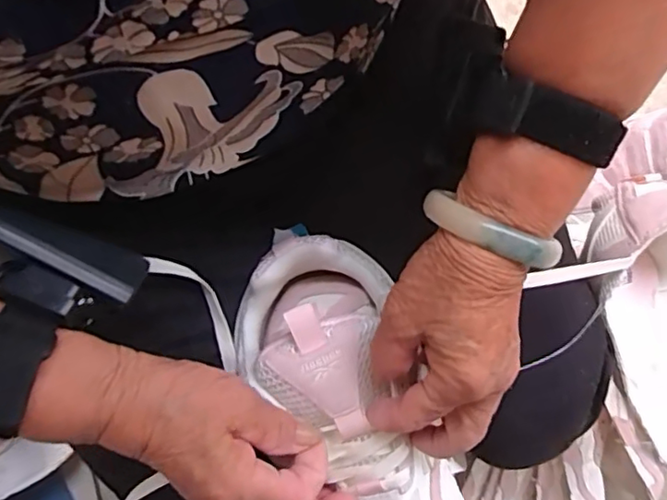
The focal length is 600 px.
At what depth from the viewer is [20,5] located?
0.201 meters

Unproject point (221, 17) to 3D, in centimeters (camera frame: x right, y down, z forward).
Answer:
(-4.3, -9.0, 24.1)

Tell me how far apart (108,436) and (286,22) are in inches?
7.87

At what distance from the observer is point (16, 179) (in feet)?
0.993

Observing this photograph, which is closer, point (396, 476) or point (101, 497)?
point (396, 476)

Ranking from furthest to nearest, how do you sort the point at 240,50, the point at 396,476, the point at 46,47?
the point at 396,476
the point at 240,50
the point at 46,47

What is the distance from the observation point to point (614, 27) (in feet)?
0.696

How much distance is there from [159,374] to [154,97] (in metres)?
0.124

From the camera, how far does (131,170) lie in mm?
300

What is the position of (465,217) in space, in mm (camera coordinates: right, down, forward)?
(58, -14, 259)

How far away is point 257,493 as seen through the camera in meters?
0.275

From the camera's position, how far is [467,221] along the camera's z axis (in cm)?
25.8

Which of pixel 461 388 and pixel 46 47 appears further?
pixel 461 388

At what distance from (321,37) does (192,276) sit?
0.151m

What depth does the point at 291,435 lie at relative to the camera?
30.5 centimetres

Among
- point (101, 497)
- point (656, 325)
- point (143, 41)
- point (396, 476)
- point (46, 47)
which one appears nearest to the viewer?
point (46, 47)

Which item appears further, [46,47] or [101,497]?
[101,497]

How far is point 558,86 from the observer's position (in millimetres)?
232

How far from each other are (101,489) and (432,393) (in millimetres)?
568

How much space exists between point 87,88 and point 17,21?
0.055 metres

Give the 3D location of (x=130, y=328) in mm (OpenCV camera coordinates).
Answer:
(-108, 43, 329)

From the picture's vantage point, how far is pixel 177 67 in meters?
0.259

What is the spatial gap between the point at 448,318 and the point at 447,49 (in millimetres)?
128
